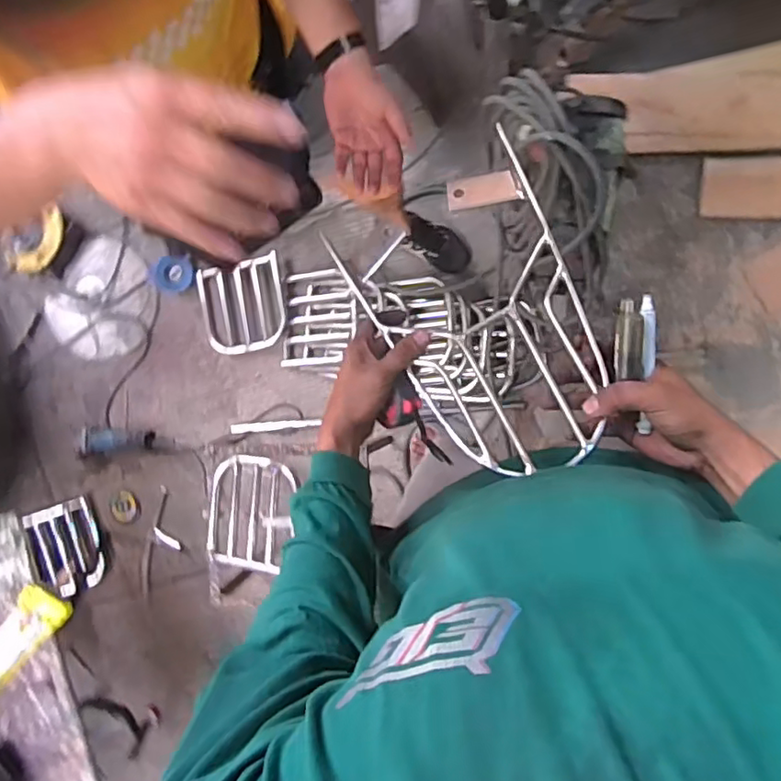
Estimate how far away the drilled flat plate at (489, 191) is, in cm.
67.1
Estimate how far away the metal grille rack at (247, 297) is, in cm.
163.8
